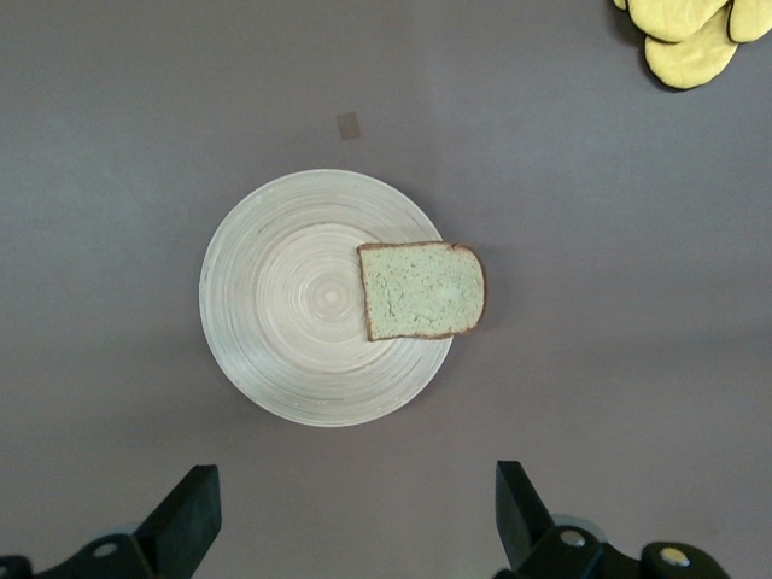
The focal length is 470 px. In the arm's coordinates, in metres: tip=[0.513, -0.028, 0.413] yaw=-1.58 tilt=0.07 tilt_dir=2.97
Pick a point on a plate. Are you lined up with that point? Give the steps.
Plate: pixel (280, 286)
Going straight down, the gripper lands at: (384, 296)
Gap right in the picture ≈ -0.127 m
Gap up in the picture ≈ 0.010 m
Picture right, in the arm's axes = (cos(yaw), sin(yaw)) = (cos(-1.58), sin(-1.58)) = (-0.009, -1.000)
Picture up, in the arm's axes = (-sin(yaw), cos(yaw)) = (1.000, -0.009)
Move = gap right * picture right + gap up * picture up = -0.127 * (-0.009, -1.000) + 0.010 * (1.000, -0.009) = (0.011, 0.127) m
Target = tip + move = (0.513, -0.028) + (0.011, 0.127) = (0.524, 0.099) m
Length of the move = sqrt(0.011^2 + 0.127^2) = 0.127 m
Lined up (within 0.02 m)? 0.127 >= 0.02, so no
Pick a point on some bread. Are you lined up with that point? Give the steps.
Bread: pixel (425, 288)
Going straight down, the gripper lands at: (384, 296)
Gap right in the picture ≈ 0.046 m
Gap up in the picture ≈ 0.010 m
Picture right, in the arm's axes = (cos(yaw), sin(yaw)) = (cos(-1.58), sin(-1.58)) = (-0.009, -1.000)
Picture up, in the arm's axes = (-sin(yaw), cos(yaw)) = (1.000, -0.009)
Move = gap right * picture right + gap up * picture up = 0.046 * (-0.009, -1.000) + 0.010 * (1.000, -0.009) = (0.010, -0.046) m
Target = tip + move = (0.513, -0.028) + (0.010, -0.046) = (0.523, -0.074) m
Length of the move = sqrt(0.010^2 + (-0.046)^2) = 0.047 m
Lined up (within 0.02 m)? 0.047 >= 0.02, so no
